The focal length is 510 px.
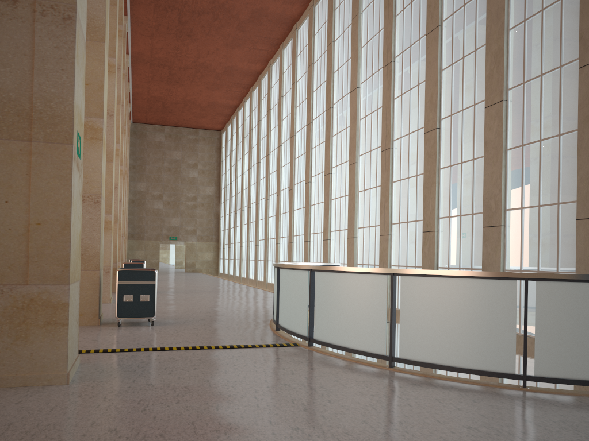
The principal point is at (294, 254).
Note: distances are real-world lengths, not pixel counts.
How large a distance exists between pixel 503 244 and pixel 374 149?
30.5 ft

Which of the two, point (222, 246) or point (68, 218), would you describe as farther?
point (222, 246)

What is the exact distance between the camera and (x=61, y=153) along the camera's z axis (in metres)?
7.44

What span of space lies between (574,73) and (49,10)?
36.8 feet

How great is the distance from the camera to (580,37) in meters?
11.7

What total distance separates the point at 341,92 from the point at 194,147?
38478 mm

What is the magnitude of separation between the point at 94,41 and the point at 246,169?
34.4 metres

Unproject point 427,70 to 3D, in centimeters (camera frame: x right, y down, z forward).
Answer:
(469, -645, 1792)

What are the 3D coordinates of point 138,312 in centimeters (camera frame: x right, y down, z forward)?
(-418, 156, 1364)

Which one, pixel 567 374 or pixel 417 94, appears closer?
pixel 567 374

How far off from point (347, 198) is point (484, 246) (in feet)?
35.2

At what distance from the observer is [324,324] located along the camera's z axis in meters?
10.5

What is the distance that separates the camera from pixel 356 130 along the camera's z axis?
23673mm

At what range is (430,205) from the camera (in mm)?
17543

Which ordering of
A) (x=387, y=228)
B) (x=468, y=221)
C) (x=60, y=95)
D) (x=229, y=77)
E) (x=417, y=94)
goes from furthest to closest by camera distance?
(x=229, y=77)
(x=387, y=228)
(x=417, y=94)
(x=468, y=221)
(x=60, y=95)

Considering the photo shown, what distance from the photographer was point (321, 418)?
6098 millimetres

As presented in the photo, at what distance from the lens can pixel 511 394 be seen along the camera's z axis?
7404 mm

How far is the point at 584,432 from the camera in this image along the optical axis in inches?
228

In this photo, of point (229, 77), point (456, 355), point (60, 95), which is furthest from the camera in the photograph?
point (229, 77)

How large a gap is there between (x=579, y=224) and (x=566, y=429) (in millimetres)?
7218

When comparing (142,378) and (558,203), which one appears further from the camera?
(558,203)

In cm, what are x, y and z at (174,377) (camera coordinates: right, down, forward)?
(-188, 195, 799)

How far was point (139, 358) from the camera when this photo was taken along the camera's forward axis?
9.41m
